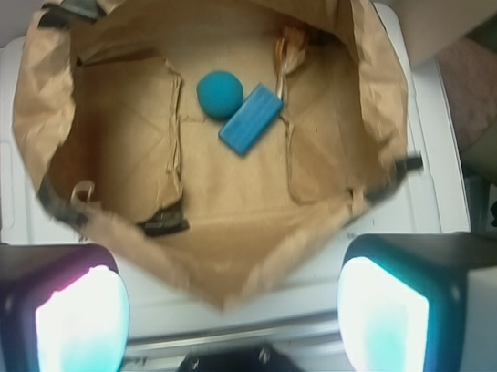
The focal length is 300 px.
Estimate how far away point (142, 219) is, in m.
0.26
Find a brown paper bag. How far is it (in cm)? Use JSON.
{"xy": [119, 144], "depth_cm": 27.8}
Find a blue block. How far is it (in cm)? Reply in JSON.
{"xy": [261, 107], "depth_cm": 27.2}
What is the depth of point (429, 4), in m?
0.25
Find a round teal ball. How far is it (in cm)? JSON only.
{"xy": [221, 93], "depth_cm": 26.8}
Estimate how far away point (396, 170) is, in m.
0.16
